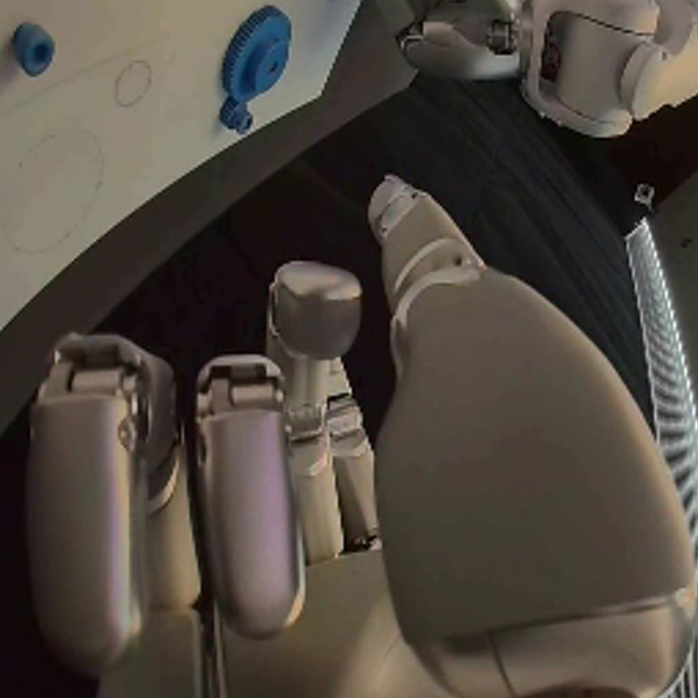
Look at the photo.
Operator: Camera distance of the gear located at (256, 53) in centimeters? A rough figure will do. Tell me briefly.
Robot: The gear located at (256, 53) sits about 22 cm away.
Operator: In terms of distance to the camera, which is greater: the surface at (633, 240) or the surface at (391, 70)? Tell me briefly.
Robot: Farther: the surface at (633, 240)
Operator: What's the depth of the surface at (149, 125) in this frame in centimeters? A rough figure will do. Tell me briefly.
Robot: That's 20 cm.
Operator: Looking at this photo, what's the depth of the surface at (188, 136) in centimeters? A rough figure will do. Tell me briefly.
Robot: About 24 cm.
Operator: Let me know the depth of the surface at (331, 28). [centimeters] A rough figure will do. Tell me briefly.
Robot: It's 31 cm away.
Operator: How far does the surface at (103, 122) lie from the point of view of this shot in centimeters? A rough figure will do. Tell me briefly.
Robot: The depth is 16 cm.
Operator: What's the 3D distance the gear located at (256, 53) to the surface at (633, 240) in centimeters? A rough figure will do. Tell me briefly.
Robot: Looks like 371 cm.
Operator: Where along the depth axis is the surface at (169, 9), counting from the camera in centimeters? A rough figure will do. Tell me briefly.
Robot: I'd say 15 cm.
